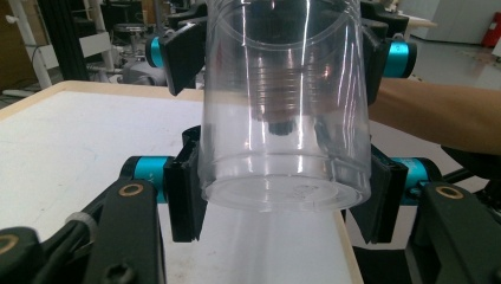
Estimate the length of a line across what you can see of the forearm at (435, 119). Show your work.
Real size ≈ 6.4 cm
Edge pixels: (433, 141), (440, 85)
Size in the image = √((440 - 433)² + (141 - 85)²) = 56 px
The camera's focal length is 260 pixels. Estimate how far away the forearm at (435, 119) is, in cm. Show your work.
Depth = focal length × real size / size in the image = 260 × 6.4 / 56 = 29.7 cm
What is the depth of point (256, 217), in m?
0.274
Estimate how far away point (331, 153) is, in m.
0.074
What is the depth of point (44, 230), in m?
0.241
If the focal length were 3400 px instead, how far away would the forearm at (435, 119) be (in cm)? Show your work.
Depth = focal length × real size / size in the image = 3400 × 6.4 / 56 = 388.6 cm
